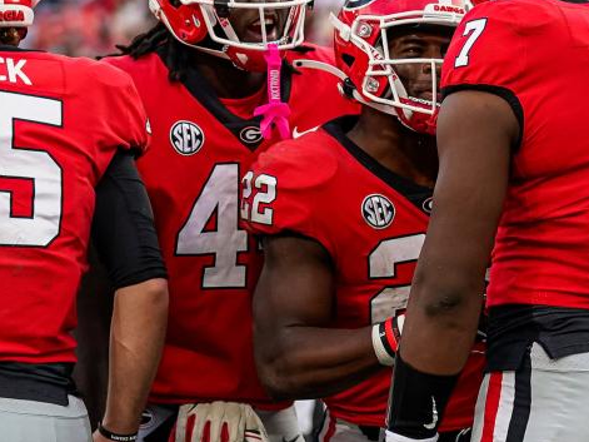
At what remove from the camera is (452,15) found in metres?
7.97

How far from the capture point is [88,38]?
1248 inches

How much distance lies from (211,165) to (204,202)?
0.09 meters

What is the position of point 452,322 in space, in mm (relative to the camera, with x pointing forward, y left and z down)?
(6422, -293, 189)

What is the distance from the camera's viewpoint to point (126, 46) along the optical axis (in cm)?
888

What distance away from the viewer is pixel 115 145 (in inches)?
285

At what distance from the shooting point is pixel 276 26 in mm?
8313

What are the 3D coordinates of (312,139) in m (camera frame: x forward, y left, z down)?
(7.97, -0.04, -0.19)

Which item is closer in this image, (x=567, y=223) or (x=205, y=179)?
(x=567, y=223)

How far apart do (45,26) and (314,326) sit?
985 inches

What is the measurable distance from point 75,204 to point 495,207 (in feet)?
3.56

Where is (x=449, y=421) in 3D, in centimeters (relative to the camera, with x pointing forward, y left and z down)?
(772, -35, 45)

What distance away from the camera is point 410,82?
789cm

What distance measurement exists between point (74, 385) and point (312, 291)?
2.25 ft

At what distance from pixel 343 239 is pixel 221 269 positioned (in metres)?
0.68

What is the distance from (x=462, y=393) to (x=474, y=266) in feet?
4.64

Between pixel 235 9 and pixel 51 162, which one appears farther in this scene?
pixel 235 9

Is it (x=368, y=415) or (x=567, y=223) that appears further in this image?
(x=368, y=415)

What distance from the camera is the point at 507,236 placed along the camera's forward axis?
22.1ft

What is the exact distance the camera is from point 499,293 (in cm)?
673

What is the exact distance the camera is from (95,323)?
26.7 ft
